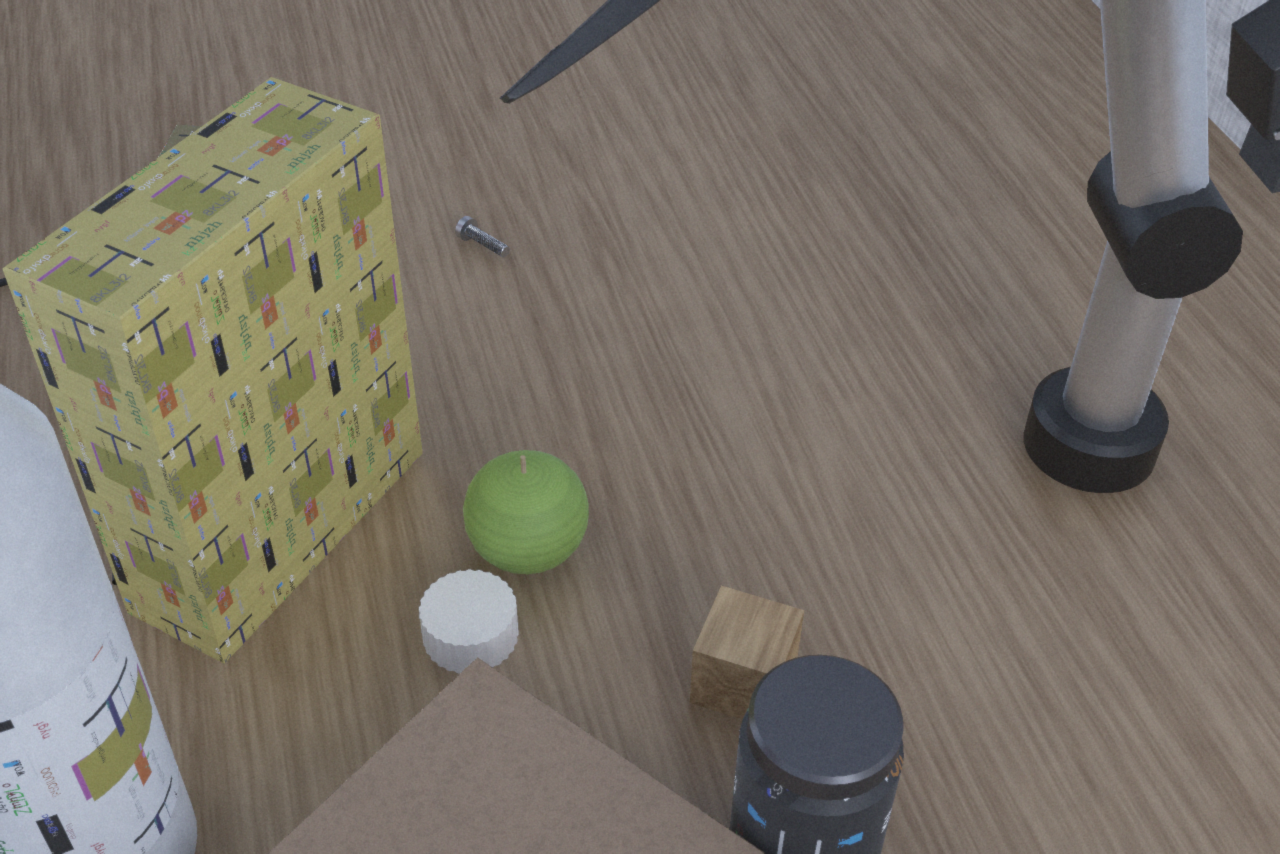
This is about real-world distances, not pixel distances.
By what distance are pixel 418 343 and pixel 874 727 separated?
40.9 cm

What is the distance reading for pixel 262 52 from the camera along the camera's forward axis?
110.6 cm

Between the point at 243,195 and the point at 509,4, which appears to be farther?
the point at 509,4

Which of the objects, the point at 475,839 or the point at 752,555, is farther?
the point at 752,555

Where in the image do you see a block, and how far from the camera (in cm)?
(741, 649), 67.1 cm

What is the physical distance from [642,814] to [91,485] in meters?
0.283

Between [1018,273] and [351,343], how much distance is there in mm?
437

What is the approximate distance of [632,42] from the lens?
3.684ft

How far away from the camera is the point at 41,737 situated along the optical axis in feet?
1.699

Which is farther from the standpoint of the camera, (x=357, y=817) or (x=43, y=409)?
(x=43, y=409)

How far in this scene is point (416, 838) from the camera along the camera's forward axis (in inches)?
23.42

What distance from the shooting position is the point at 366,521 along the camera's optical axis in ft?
2.549

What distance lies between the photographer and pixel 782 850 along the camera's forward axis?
1.948ft

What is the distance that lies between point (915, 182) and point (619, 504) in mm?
352

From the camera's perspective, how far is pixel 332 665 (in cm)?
71.1

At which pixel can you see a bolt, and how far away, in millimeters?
[473, 232], 937 millimeters

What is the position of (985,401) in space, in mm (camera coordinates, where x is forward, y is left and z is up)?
(848, -196, 14)

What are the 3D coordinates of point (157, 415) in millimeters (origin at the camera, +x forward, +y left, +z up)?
(600, 193, 5)

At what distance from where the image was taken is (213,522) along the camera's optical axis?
2.168 feet
